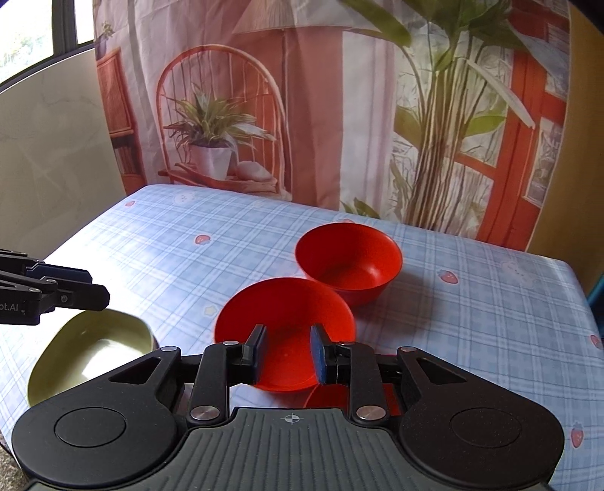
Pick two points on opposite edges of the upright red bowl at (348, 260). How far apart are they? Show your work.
Physical span ≈ 11.3 cm
Edge pixels: (311, 229), (387, 284)
Span in pixels = √((387 − 311)² + (284 − 229)²) = 94 px
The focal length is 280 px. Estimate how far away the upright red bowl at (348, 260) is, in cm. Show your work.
Depth = focal length × physical span ÷ span in pixels = 280 × 11.3 ÷ 94 = 33.7 cm
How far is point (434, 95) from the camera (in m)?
0.35
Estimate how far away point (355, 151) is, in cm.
49.6
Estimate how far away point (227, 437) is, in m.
0.05
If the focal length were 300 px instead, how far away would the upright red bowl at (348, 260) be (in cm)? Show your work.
Depth = focal length × physical span ÷ span in pixels = 300 × 11.3 ÷ 94 = 36.1 cm
